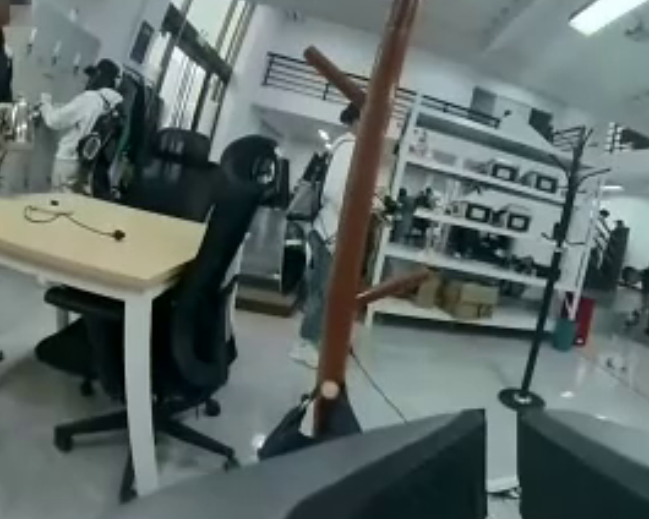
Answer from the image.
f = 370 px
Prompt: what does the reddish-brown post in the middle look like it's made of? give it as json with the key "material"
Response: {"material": "wood"}

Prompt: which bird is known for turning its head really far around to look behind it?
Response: an owl

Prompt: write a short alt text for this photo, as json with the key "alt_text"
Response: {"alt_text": "a tilted view of a bright indoor workspace with office furniture, storage and a couple of people in the background"}

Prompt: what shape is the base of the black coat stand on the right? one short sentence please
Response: it's a flat, round disc.

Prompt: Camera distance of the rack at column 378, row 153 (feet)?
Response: That's 1.3 feet.

